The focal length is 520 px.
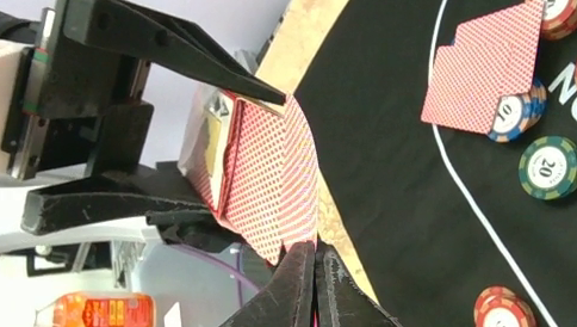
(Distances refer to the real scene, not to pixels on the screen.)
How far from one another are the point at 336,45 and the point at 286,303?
499 mm

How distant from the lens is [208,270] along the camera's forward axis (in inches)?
29.73

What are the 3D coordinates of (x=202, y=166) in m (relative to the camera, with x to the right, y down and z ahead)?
(-0.049, 0.002, 0.300)

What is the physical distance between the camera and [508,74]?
0.35 m

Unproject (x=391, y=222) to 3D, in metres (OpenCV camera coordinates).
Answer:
(0.091, 0.052, 0.447)

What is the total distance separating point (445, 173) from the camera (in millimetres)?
405

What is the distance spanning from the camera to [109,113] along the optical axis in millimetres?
285

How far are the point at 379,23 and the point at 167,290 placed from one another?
23.34 inches

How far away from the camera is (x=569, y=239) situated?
307 mm

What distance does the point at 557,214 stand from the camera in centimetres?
31.8

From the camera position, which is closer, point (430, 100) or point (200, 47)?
point (200, 47)

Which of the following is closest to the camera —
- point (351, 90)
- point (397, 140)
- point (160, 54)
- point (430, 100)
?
point (160, 54)

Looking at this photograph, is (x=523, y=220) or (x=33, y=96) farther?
(x=523, y=220)

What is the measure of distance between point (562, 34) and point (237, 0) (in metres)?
0.49

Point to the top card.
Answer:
(274, 183)

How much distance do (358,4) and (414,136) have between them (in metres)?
0.18

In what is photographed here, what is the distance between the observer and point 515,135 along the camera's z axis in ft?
1.11

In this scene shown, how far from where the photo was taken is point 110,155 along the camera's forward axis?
301 mm
